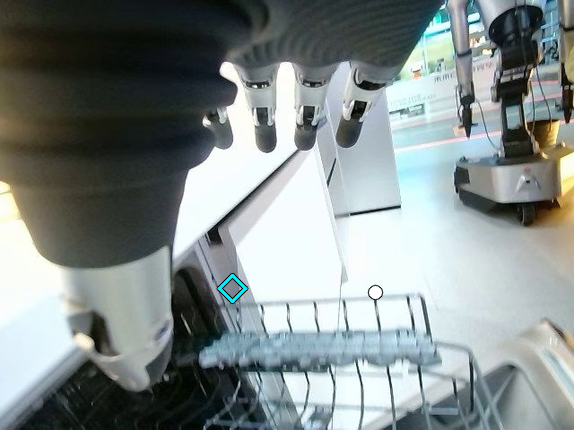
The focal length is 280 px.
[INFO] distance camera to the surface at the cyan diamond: 38.8 cm
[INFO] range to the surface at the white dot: 115.2 cm
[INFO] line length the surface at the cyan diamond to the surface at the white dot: 91.2 cm
